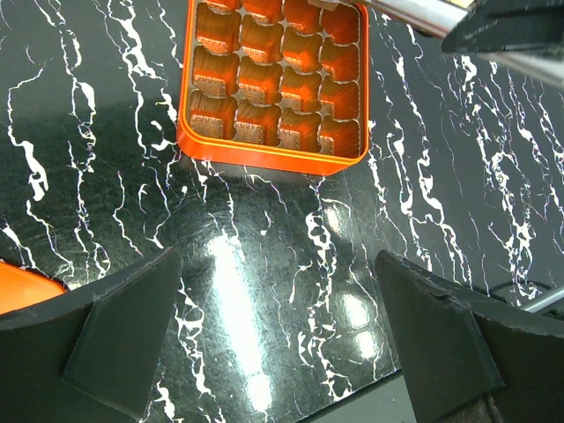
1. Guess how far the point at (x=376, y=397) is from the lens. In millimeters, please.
approximately 381 mm
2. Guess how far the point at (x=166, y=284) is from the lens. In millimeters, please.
approximately 131 mm
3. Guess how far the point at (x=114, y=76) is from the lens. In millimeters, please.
approximately 324 mm
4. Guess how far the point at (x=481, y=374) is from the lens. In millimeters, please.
approximately 76 mm
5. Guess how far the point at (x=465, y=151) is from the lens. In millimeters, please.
approximately 472 mm
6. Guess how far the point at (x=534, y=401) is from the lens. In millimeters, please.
approximately 64 mm
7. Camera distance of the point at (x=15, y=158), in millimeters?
approximately 289 mm
